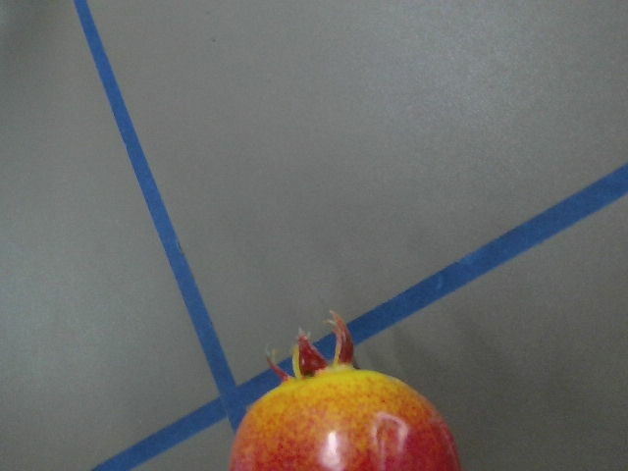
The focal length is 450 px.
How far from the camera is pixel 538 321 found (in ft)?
0.566

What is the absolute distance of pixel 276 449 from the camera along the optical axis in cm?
13.0

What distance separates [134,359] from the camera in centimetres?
23.9

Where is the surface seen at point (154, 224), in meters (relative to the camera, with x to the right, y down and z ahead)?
(-0.089, -0.005, 0.253)

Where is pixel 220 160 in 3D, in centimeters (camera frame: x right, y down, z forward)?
(-5.1, -4.0, 24.5)

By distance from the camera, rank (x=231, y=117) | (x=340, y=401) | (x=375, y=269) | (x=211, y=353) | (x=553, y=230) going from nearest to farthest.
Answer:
(x=340, y=401)
(x=553, y=230)
(x=375, y=269)
(x=211, y=353)
(x=231, y=117)

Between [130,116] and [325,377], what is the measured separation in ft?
0.694

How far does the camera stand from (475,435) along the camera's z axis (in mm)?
172

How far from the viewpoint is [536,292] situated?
6.88 inches

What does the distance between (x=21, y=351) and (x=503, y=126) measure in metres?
0.293

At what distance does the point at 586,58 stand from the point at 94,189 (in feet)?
0.874

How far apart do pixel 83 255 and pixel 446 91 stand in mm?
221

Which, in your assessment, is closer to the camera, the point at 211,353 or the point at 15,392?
the point at 211,353

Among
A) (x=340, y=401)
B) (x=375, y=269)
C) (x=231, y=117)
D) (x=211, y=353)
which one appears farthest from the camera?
(x=231, y=117)

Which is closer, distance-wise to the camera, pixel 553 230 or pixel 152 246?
pixel 553 230

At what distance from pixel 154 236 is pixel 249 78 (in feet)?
0.336

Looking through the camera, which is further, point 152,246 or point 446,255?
point 152,246

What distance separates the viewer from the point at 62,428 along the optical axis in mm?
248

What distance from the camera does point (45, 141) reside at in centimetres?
30.3

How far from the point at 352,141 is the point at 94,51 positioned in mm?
202

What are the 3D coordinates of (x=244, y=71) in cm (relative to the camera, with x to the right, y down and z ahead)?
(-3.9, -9.0, 25.2)

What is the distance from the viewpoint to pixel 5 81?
0.333 meters

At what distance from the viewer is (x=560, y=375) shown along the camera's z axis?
0.545 feet
